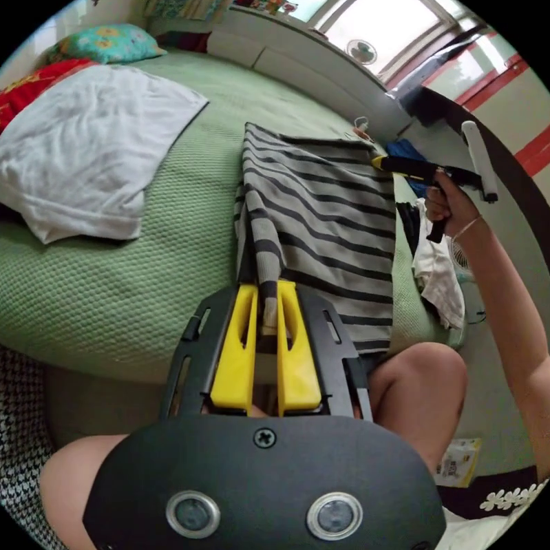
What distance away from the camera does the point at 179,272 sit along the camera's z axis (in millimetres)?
232

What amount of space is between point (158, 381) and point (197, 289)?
0.14 metres

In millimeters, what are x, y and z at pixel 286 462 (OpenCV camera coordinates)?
(4, 51, 37)

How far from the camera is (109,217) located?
0.598 ft

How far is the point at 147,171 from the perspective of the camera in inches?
8.77

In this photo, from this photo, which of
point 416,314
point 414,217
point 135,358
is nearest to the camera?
point 135,358

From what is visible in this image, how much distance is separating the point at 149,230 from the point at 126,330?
13.5cm

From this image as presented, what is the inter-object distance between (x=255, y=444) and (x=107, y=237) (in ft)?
0.89

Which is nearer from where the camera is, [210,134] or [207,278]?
[207,278]

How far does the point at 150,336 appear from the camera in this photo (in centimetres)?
19.4

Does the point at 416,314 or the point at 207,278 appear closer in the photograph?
the point at 207,278

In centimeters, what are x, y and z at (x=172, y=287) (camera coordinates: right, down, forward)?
(-13.0, 1.4, 22.3)

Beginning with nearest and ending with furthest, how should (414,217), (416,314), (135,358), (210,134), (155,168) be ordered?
(135,358), (155,168), (210,134), (416,314), (414,217)

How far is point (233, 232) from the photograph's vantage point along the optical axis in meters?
0.28

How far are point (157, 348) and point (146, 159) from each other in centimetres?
26.9

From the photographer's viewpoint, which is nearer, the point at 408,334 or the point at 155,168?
the point at 155,168

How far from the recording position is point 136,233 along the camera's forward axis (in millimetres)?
216

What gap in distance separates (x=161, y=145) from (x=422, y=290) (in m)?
0.73

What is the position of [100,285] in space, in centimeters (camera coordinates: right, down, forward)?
(-21.0, 0.7, 17.5)

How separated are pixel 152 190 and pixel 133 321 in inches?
7.61

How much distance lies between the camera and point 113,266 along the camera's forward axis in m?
0.19

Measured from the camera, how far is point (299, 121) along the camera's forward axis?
647mm

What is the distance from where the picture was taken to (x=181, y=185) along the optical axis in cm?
27.0
